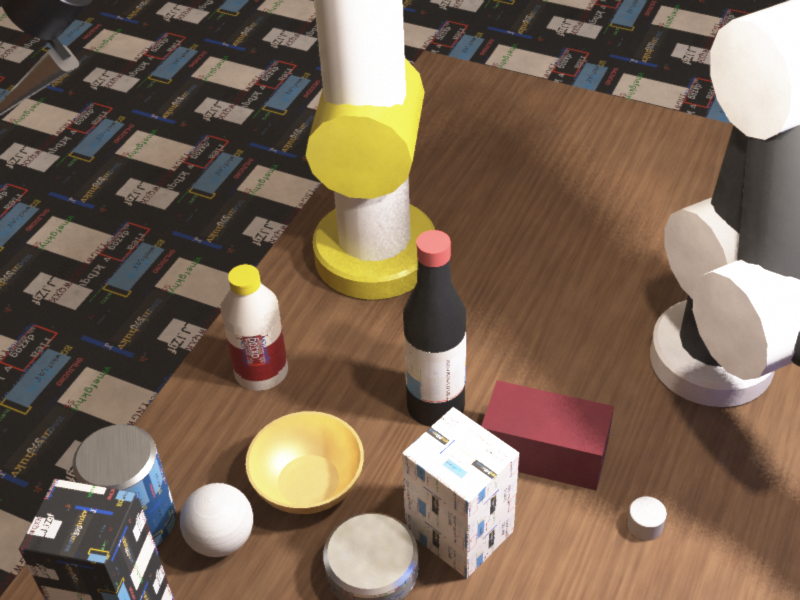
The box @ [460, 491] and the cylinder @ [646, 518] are 8.0 inches apart.
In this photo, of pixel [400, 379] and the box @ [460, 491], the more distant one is pixel [400, 379].
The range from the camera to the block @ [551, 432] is 42.5 inches.
